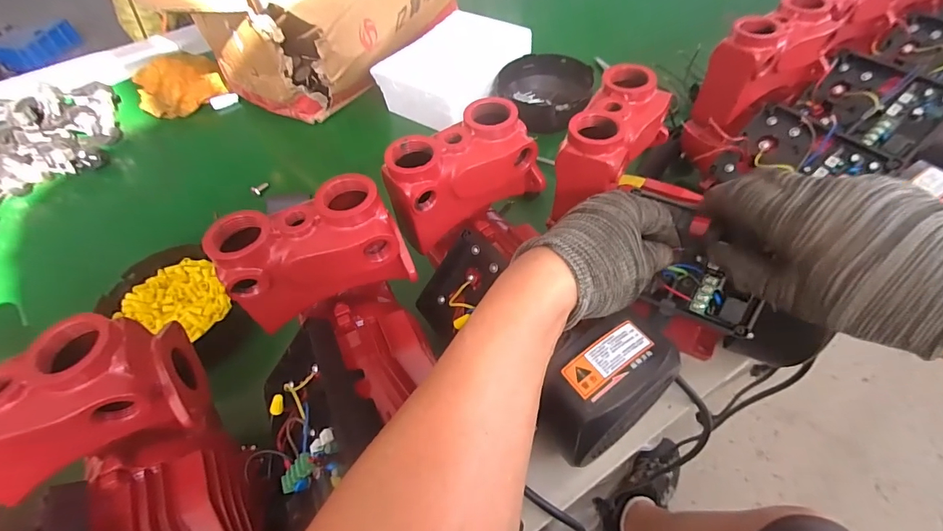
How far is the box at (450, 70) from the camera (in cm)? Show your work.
Opposite edges: (391, 112), (519, 25)
Physical size: about 25.6 cm
Size in pixels = sqrt((519 - 391)^2 + (112 - 25)^2) = 155 px
Focal length: about 420 px
Distance from the camera = focal length * physical size / size in pixels = 420 * 25.6 / 155 = 69.4 cm
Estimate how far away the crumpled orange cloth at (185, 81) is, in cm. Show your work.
Opposite edges: (133, 82), (224, 82)
Physical size: about 15.9 cm
Size in pixels = 224 - 133 = 91 px
Distance from the camera = focal length * physical size / size in pixels = 420 * 15.9 / 91 = 73.4 cm
